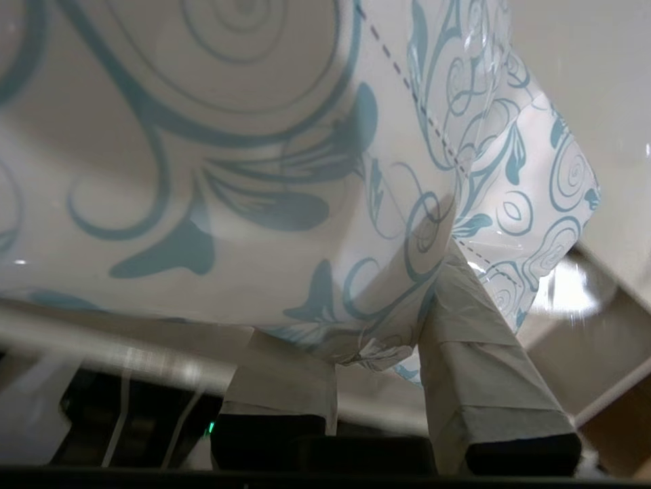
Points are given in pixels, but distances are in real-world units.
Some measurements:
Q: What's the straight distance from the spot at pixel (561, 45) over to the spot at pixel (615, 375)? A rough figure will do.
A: 64 centimeters.
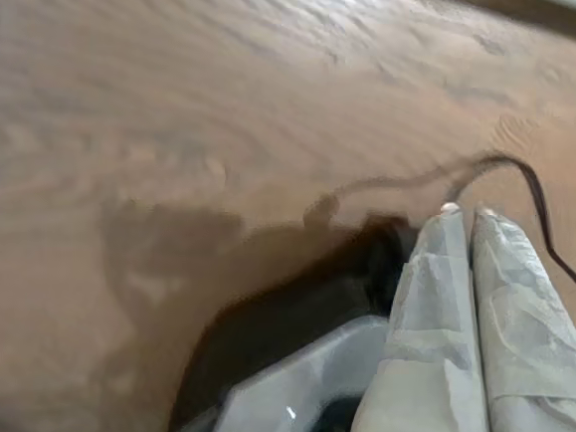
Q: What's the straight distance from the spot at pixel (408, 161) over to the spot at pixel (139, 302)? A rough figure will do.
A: 38 centimeters.
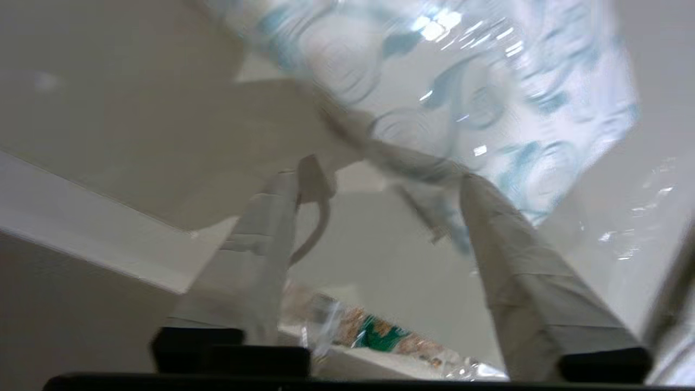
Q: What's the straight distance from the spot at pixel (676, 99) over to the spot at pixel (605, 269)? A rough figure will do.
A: 14 centimeters.
